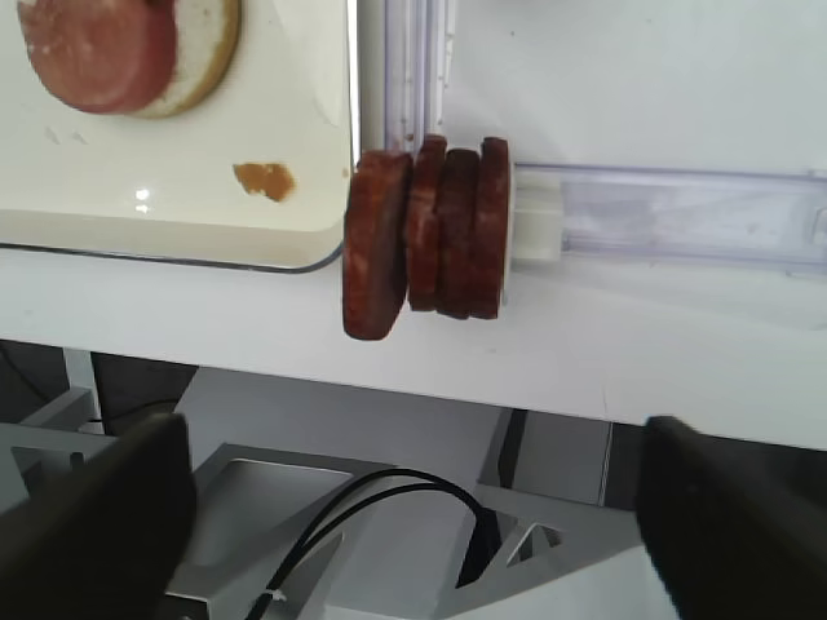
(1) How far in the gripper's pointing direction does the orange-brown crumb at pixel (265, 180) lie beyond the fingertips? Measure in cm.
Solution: 16.0 cm
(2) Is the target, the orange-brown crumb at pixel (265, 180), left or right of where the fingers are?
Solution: Left
